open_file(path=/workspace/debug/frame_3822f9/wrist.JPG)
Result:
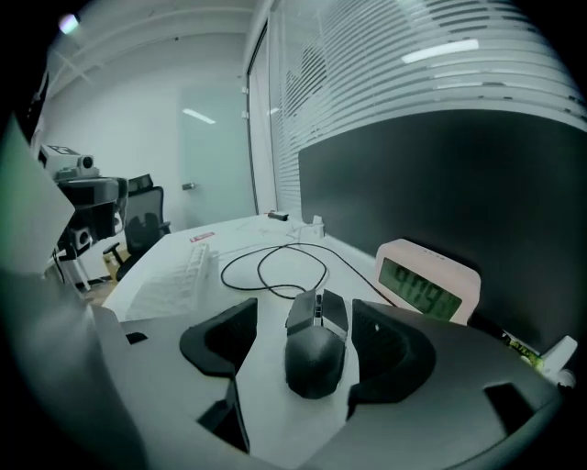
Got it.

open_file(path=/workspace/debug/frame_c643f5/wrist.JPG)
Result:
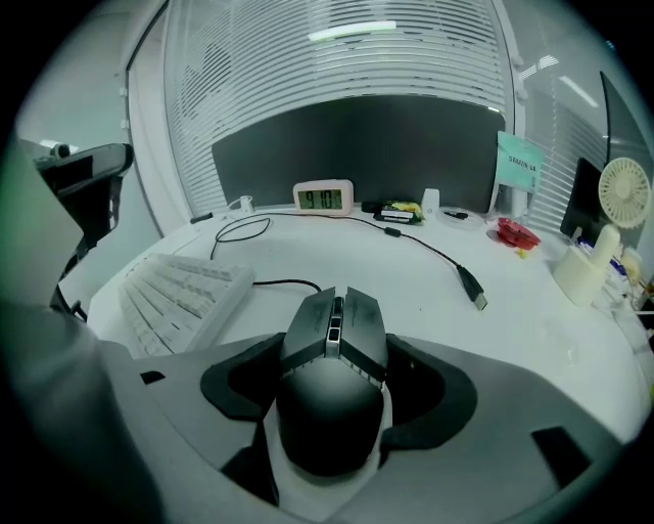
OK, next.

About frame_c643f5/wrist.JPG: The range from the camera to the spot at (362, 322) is 3.9 in.
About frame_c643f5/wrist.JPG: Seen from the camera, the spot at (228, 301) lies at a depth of 4.8 in.
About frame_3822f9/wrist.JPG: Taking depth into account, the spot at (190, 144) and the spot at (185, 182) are 17.6 in apart.
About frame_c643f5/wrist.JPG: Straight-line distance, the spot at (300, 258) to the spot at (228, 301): 4.6 in.
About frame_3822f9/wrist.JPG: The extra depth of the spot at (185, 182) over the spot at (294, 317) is 47.2 in.
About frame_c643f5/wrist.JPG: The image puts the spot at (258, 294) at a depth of 6.6 in.
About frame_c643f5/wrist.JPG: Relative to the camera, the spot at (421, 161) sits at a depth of 10.3 in.
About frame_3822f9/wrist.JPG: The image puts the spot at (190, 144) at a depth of 46.6 in.
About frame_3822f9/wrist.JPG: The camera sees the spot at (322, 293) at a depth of 7.7 in.
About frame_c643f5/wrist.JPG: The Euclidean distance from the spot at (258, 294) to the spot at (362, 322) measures 5.0 in.
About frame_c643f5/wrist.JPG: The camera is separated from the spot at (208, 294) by 4.7 in.
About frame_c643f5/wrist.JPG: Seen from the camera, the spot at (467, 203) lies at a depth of 10.8 in.
